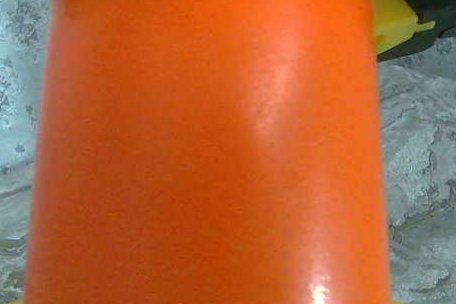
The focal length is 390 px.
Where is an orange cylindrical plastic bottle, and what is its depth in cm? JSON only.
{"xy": [208, 250], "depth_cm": 4.5}
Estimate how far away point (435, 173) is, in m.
0.42
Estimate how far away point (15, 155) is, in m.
0.51
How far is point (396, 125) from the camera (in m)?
0.50
